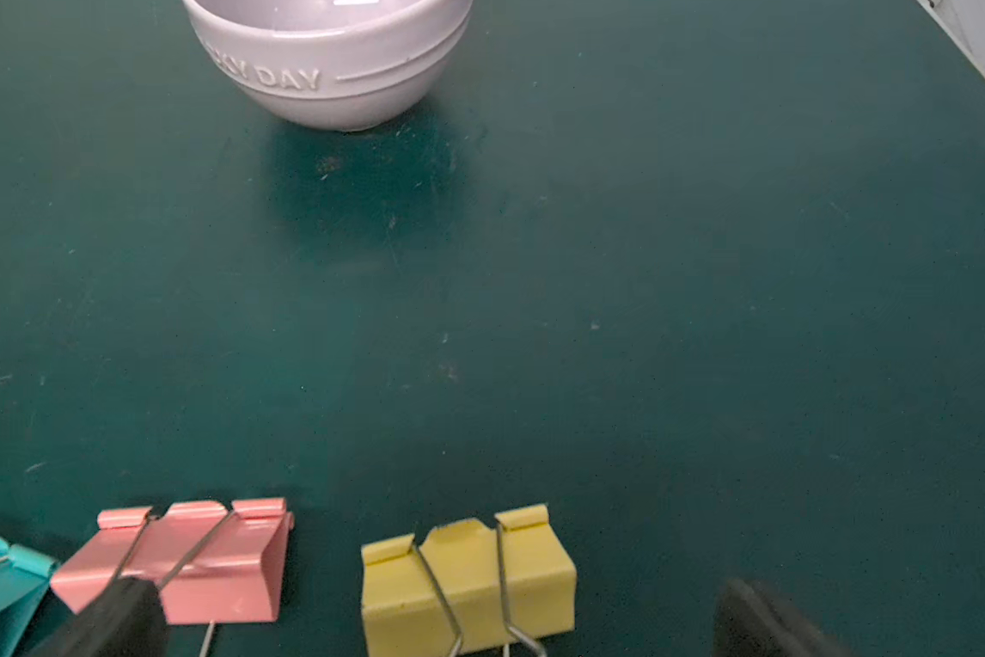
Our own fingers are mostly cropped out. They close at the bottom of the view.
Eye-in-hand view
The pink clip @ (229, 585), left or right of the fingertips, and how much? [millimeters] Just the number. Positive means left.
48
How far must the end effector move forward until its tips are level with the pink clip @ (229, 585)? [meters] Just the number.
0.032
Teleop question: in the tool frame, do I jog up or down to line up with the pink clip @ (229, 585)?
down
